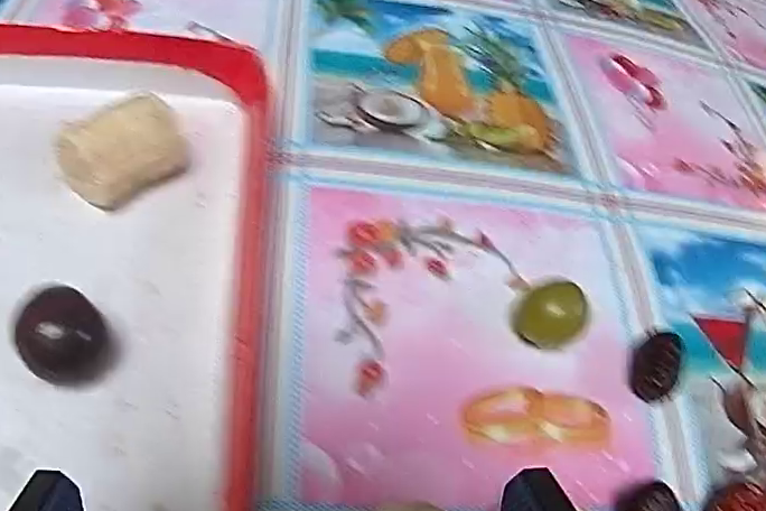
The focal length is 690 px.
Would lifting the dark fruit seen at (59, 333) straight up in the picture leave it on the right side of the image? No
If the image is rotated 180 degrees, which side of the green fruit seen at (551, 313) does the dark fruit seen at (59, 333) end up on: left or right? Right
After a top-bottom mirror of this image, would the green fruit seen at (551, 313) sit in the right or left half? Right
